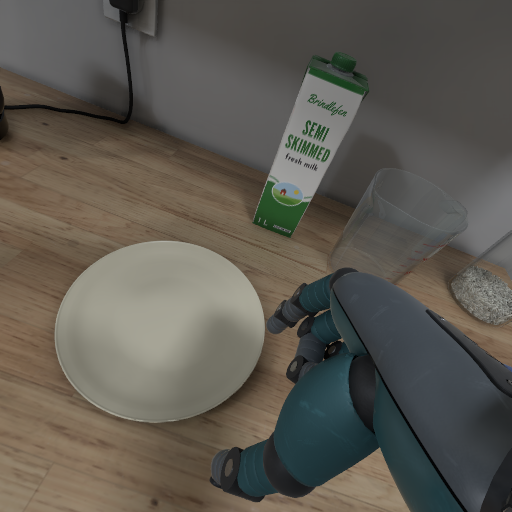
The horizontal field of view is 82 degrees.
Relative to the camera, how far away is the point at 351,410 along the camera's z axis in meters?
0.085

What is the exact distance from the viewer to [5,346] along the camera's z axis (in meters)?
0.253

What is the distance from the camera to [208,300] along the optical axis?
1.095 feet

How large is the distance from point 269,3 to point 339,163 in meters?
0.257

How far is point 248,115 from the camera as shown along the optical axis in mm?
507

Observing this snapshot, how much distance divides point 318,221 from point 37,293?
1.334ft

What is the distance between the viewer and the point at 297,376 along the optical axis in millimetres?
154

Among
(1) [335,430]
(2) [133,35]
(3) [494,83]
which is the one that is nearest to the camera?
(1) [335,430]

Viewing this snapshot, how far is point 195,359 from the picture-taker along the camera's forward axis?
0.935 feet

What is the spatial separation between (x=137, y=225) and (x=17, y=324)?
0.556ft

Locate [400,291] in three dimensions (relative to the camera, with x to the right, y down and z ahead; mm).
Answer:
(57, 14, 115)

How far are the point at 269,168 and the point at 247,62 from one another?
0.581 feet

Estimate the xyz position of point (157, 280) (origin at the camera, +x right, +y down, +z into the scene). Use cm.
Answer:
(-11.2, 2.8, 33.2)

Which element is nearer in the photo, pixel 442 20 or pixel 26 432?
pixel 26 432

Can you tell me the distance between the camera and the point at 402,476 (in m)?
0.067

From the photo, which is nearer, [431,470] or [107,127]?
[431,470]

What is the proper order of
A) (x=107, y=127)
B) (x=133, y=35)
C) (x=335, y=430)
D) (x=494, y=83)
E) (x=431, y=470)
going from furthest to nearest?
(x=107, y=127) > (x=133, y=35) > (x=494, y=83) > (x=335, y=430) > (x=431, y=470)

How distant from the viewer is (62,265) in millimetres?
318

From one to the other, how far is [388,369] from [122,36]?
1.881 ft

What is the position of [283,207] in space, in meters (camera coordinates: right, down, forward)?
(0.040, -0.070, 0.420)

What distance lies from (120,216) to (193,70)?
0.280m

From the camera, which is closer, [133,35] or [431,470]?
[431,470]

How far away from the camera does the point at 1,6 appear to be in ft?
1.584
